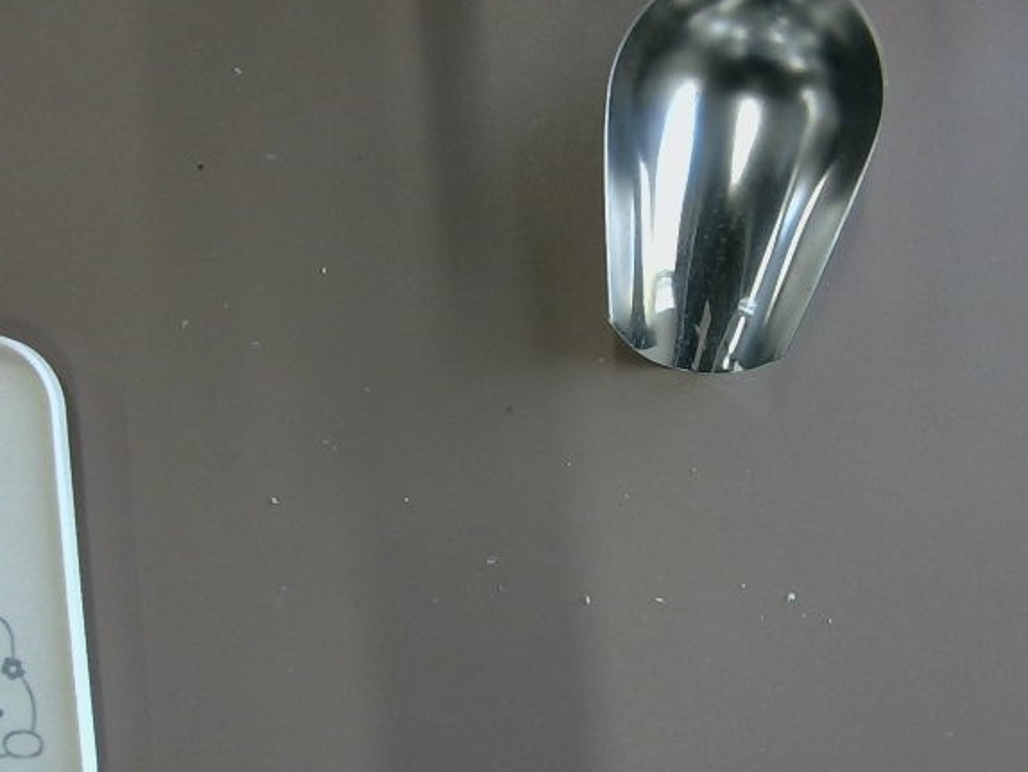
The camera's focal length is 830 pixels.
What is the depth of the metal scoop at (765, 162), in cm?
29.5
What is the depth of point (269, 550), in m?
0.349
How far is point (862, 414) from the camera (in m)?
0.325
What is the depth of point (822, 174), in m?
0.299
